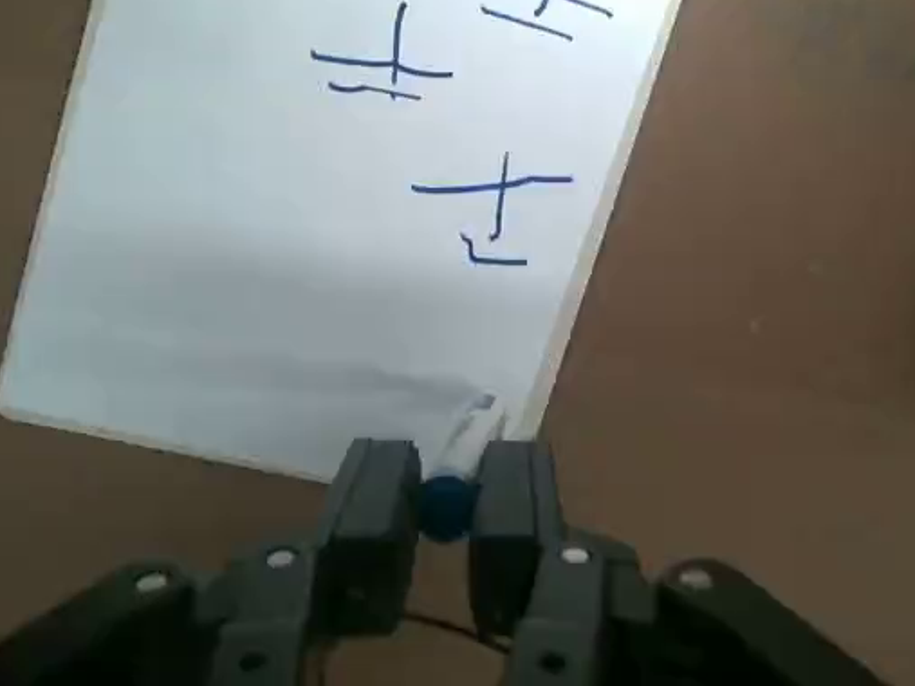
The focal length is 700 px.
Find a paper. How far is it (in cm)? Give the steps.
Location: (376, 37)
Opposite edges: (79, 57), (615, 193)
Size in pixels = √((615 - 79)² + (193 - 57)²) = 553 px
Real size ≈ 22.1 cm
Distance from the camera = focal length × real size / size in pixels = 700 × 22.1 / 553 = 28.0 cm
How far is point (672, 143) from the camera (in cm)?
31.3
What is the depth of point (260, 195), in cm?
28.1
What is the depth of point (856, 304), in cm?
34.5
